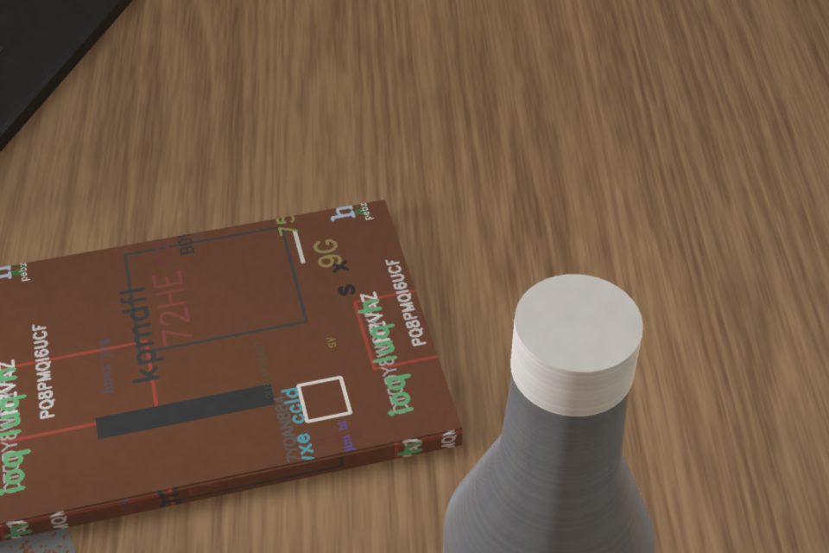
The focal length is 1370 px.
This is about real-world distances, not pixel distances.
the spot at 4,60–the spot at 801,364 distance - 435 mm
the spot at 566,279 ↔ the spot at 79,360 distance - 321 mm
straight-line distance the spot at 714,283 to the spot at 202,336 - 237 mm
